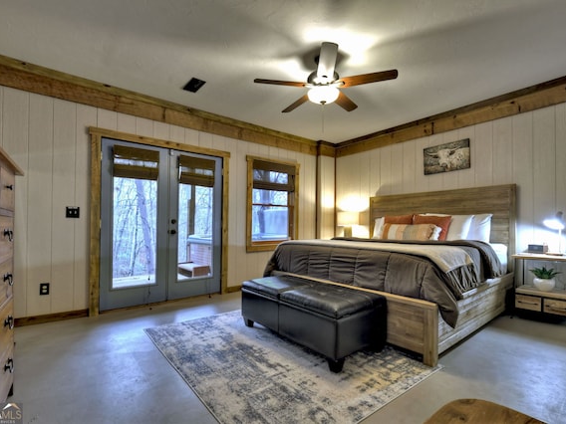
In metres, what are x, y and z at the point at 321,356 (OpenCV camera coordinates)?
(0.29, 1.11, 2.25)

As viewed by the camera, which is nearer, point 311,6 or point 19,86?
point 311,6

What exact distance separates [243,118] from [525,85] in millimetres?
3523

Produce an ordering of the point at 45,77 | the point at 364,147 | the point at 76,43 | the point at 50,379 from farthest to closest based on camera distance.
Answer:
1. the point at 364,147
2. the point at 45,77
3. the point at 76,43
4. the point at 50,379

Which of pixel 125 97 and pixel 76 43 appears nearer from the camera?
pixel 76 43

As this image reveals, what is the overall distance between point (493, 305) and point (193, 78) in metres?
4.02

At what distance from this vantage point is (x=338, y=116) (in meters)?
4.32

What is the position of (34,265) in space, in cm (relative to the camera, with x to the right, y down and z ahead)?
(-254, 54, 295)

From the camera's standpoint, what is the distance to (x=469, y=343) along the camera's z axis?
100 inches

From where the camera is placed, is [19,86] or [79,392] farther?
[19,86]

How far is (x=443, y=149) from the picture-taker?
14.0 ft

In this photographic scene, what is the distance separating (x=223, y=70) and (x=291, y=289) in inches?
90.1

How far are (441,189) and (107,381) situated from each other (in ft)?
14.6

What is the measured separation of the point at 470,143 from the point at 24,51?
5159mm

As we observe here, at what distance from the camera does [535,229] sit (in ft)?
11.4

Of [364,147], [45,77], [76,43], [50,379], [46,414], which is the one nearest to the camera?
[46,414]

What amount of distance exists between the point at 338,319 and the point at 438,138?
3.54 m

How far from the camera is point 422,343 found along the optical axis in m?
2.16

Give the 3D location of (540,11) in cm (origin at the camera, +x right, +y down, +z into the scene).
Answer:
(188, -146, 217)

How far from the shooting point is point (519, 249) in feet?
11.7

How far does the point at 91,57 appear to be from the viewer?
276 cm

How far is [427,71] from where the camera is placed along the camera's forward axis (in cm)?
302

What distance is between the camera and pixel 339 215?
18.4 ft
